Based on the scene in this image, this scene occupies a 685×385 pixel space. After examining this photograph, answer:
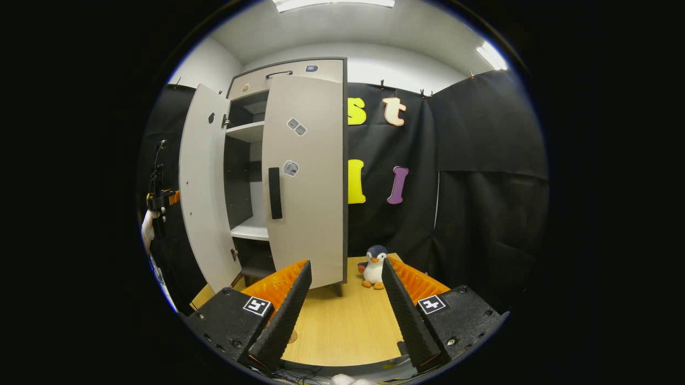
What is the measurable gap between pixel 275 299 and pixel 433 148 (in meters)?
1.450

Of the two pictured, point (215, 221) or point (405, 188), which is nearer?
point (215, 221)

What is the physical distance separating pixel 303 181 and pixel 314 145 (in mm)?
129

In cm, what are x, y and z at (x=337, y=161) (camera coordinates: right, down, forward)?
(-1.7, -10.9, 50.1)

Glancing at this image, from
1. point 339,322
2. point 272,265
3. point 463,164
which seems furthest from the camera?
point 463,164

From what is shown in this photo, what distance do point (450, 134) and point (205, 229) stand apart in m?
1.605

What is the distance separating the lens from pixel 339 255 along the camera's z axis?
536mm

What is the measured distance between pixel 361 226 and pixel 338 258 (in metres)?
0.661

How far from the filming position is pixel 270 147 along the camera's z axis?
43.8cm

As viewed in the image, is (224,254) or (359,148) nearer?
(224,254)

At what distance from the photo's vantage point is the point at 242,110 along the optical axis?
0.590 meters

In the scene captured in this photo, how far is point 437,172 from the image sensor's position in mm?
1203

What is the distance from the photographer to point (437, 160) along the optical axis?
1186 millimetres

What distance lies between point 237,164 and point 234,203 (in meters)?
0.215

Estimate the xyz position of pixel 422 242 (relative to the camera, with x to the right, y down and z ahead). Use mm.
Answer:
(708, 488, 1260)

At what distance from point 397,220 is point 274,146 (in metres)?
1.077

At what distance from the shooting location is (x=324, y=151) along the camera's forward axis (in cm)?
48.8

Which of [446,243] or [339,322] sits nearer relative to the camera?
[339,322]

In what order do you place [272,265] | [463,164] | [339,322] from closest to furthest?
[339,322] → [272,265] → [463,164]

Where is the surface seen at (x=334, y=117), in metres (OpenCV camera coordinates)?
(-0.026, -0.278, 0.479)

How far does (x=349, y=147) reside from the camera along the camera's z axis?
1102 millimetres

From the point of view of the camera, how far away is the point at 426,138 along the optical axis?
1157 mm

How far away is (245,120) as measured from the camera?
2.136ft
